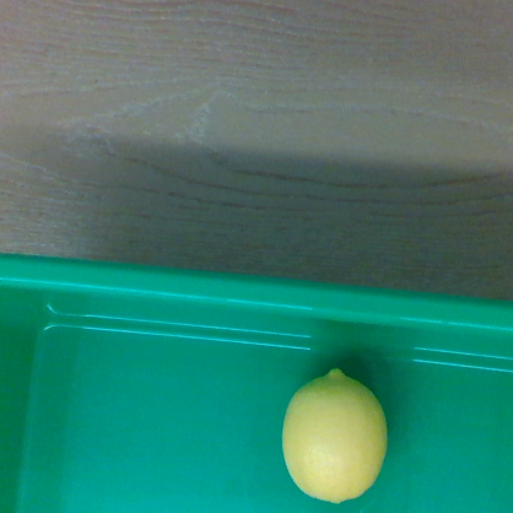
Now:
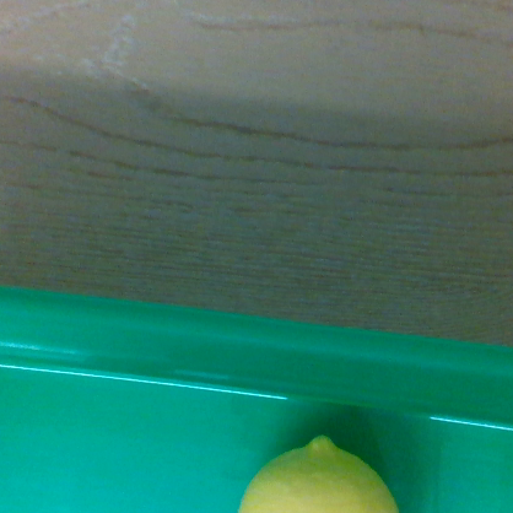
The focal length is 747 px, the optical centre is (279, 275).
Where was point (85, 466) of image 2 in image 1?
[181, 396]
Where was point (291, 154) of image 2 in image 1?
[311, 192]
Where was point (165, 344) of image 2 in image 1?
[261, 298]
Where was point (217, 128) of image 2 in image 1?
[263, 176]
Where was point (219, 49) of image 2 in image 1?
[263, 125]
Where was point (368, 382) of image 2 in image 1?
[362, 314]
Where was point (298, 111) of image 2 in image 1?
[316, 164]
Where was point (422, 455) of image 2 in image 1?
[399, 384]
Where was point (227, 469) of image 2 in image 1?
[274, 396]
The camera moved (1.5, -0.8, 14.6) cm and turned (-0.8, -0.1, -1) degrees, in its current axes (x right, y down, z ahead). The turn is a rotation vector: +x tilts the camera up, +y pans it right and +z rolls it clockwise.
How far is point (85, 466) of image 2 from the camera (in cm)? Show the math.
Same point in image 1: (181, 396)
Lens distortion: small
With the camera's turn undone = (181, 396) rotated by (0.8, 0.1, 1) degrees = (181, 384)
Shift in x = 181 - 85 = 96 px
Pixels from centre = 181 - 279 = -98 px
Depth = (focal length * move right - pixels from centre * move ahead) / shift = (747 * 1.5 - (-98) * 14.6) / 96 = (1120.5 - (-1430.8)) / 96 = 2551.3 / 96 = 26.6 cm
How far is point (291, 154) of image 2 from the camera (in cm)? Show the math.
Same point in image 1: (311, 192)
Lens distortion: small
With the camera's turn undone = (311, 192) rotated by (0.8, 0.1, 1) degrees = (314, 182)
Shift in y = 182 - 154 = 28 px
Pixels from centre = 182 - 275 = -93 px
Depth = (focal length * move down - pixels from centre * move ahead) / shift = (747 * (-0.8) - (-93) * 14.6) / 28 = (-597.6 - (-1357.8)) / 28 = 760.2 / 28 = 27.2 cm
